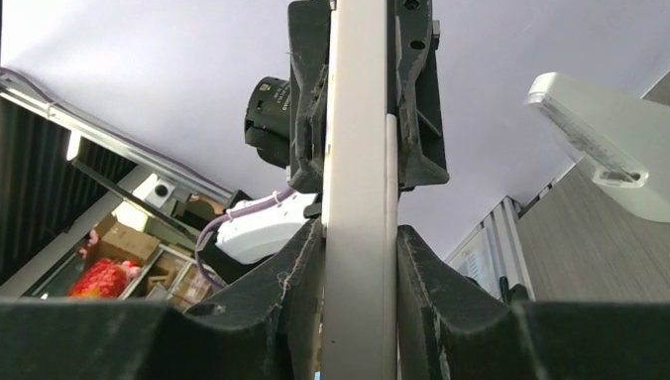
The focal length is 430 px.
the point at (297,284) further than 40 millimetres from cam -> Yes.
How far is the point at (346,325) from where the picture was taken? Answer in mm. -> 117
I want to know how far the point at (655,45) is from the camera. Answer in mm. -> 580
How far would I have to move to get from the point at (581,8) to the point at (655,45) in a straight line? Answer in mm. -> 126
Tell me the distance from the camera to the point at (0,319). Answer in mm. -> 36
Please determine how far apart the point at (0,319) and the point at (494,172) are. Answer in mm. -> 786
